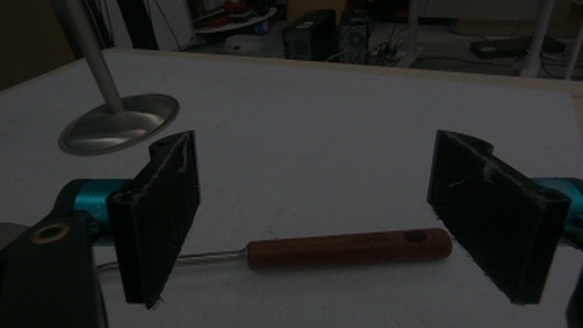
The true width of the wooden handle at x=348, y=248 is 18 millimeters.
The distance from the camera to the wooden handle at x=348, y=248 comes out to 205 millimeters.
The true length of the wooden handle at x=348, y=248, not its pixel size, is 121 millimeters.
